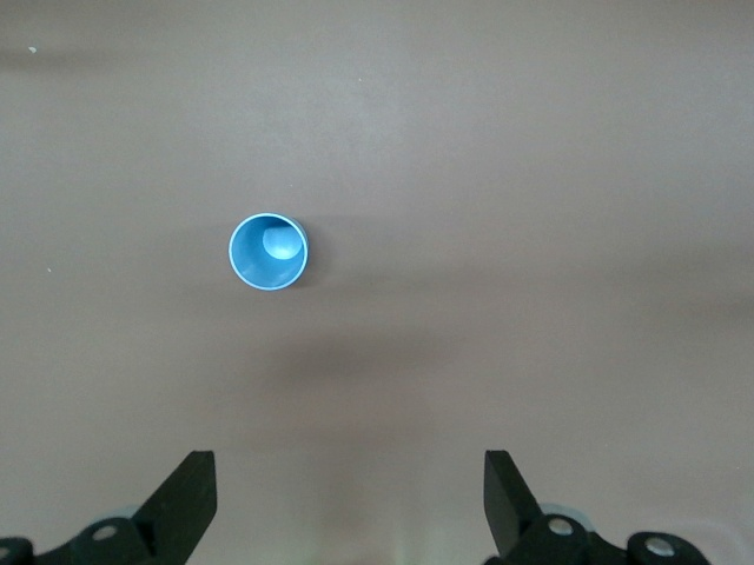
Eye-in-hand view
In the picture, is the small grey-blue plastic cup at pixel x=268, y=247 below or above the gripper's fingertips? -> above
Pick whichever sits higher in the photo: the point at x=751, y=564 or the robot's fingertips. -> the robot's fingertips
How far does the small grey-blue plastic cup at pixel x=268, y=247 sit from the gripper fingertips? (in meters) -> ~0.434m
